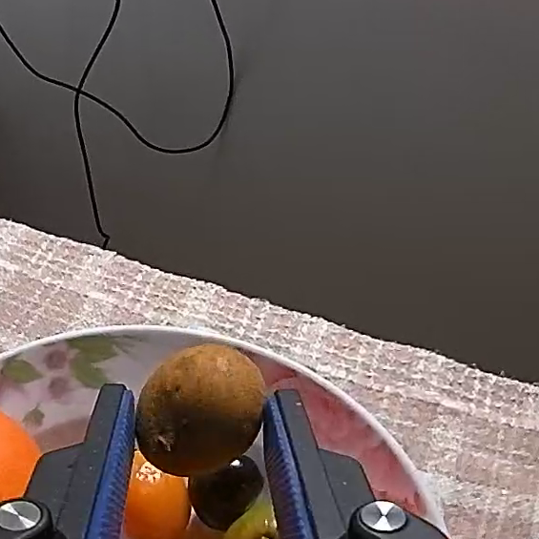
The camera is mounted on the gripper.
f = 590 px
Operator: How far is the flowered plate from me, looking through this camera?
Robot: 0.182m.
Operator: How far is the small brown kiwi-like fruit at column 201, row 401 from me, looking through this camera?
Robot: 0.113m.
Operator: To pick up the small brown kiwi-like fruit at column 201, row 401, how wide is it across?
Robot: 0.025m.
